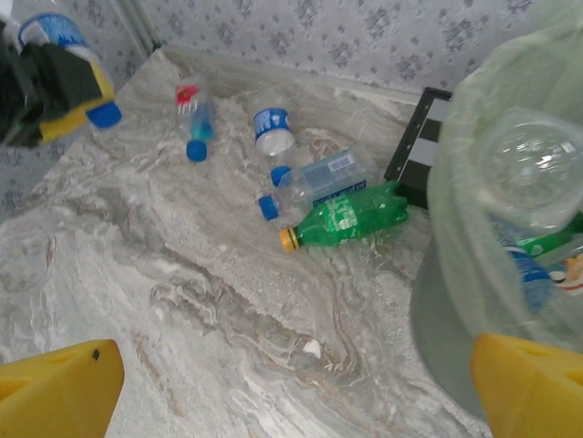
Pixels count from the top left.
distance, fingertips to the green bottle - 0.336 m.
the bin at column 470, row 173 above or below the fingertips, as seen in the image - Above.
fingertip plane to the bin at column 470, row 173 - 0.095 m.
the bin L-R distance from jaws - Right by 0.085 m.
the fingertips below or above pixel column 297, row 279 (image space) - Below.
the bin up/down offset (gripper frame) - Up by 0.019 m.
